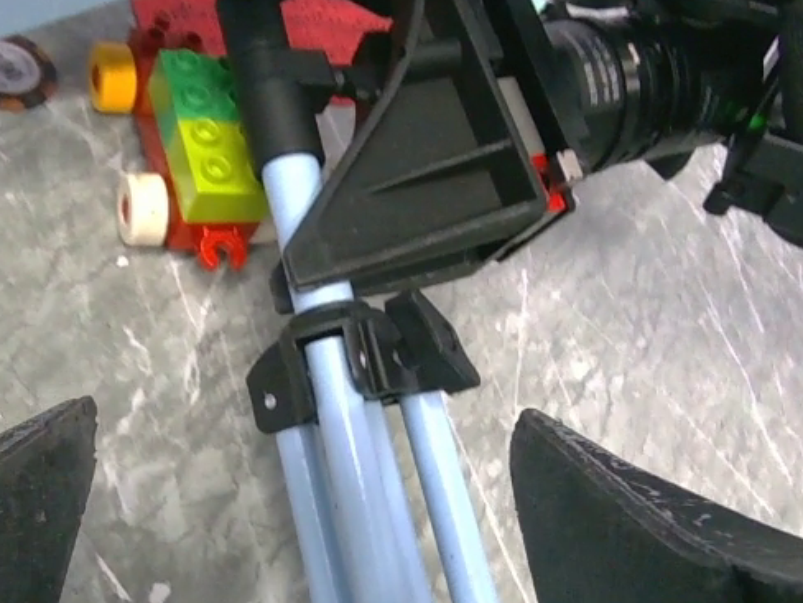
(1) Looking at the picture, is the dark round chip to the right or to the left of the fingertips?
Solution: left
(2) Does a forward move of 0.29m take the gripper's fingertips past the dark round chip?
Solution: Yes.
